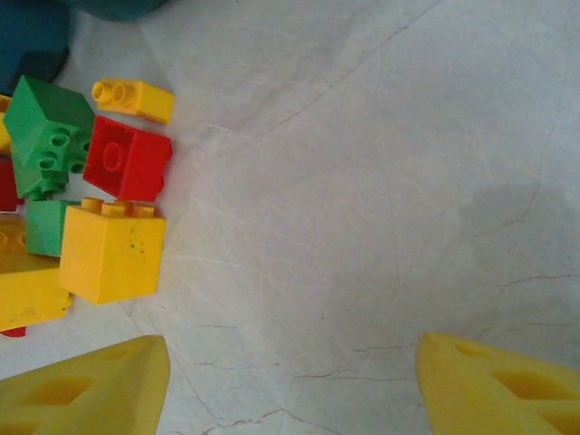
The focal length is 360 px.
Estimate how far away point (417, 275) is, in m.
0.114
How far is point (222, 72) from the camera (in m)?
0.157
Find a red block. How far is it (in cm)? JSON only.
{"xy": [128, 159], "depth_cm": 15.1}
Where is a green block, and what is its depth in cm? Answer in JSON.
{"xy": [50, 136], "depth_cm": 17.7}
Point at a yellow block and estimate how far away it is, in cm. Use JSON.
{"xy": [111, 249], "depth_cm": 15.2}
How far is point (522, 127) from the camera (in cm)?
10.0
